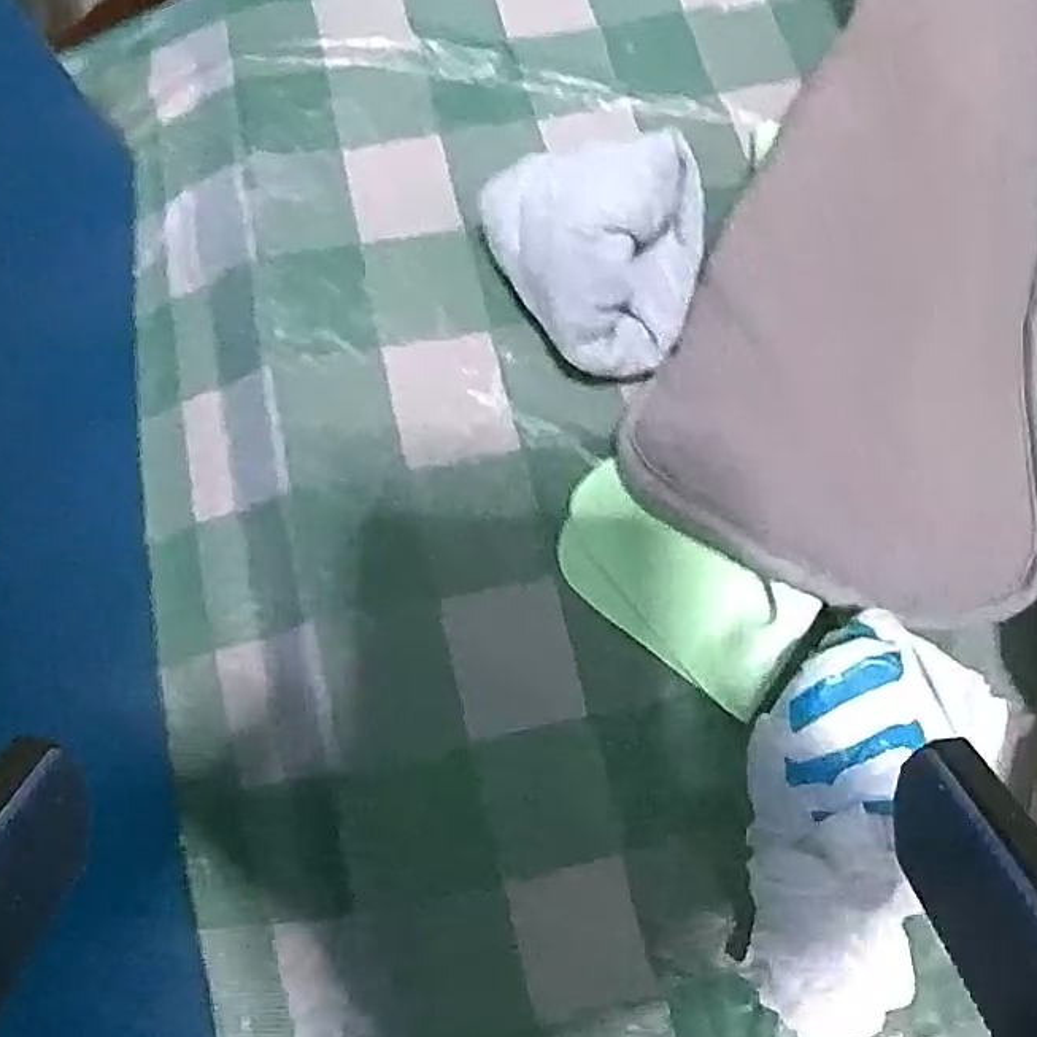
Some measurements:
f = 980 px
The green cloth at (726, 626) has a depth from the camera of 23 cm.
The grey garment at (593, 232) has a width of 5 cm.
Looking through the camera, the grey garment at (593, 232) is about 22 cm away.
